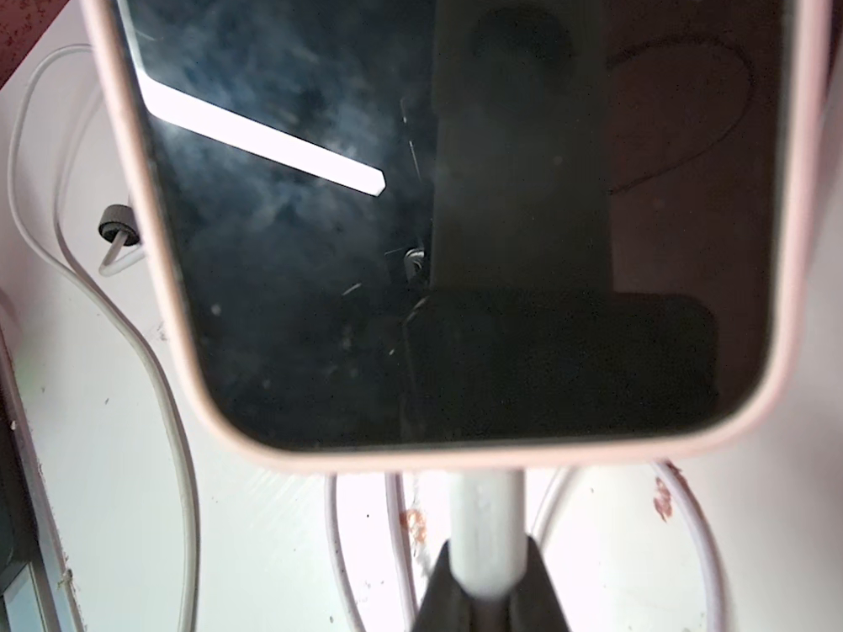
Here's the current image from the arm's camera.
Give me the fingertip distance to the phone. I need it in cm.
7.3
